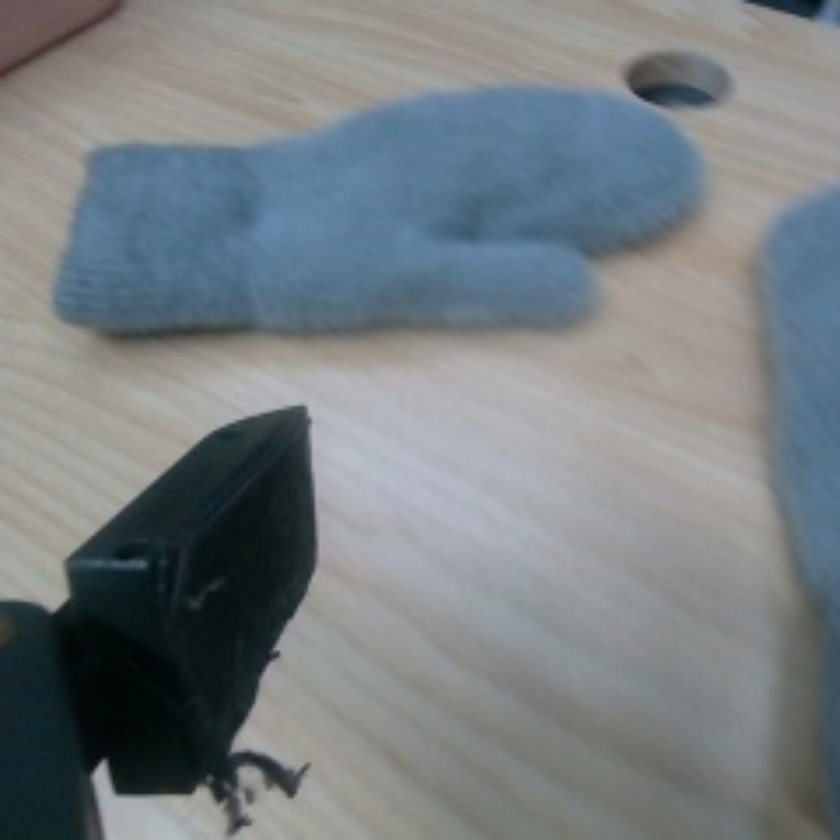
In the real world, the longest dimension of the grey mitten located at (x=418, y=218) is about 0.21 m.
Seen from the camera, the grey mitten located at (x=418, y=218) lies at a depth of 0.26 m.
